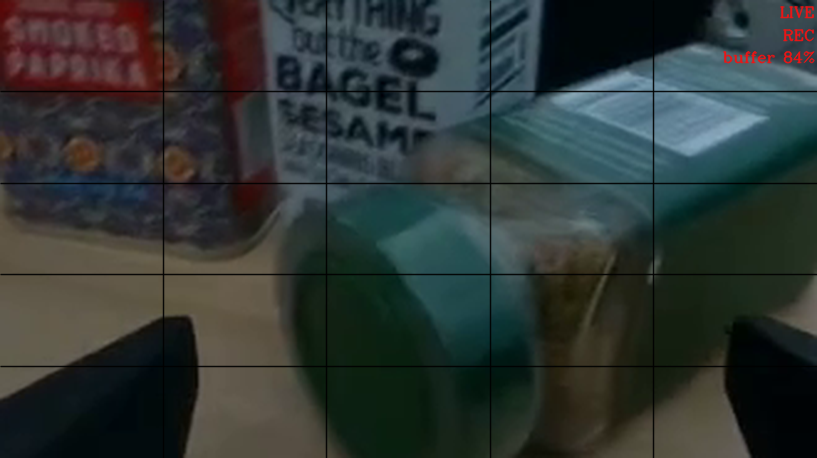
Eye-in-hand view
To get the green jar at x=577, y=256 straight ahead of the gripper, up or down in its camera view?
In this camera frame, the fingers aim at the green jar at x=577, y=256 once they move up.

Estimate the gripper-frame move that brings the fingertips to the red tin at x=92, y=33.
In the tool frame, the red tin at x=92, y=33 is offset from the fingertips by 6.8 cm to the left, 3.3 cm up and 6.4 cm forward.

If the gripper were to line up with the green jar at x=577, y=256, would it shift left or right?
For alignment with the green jar at x=577, y=256, the direction of travel is right.

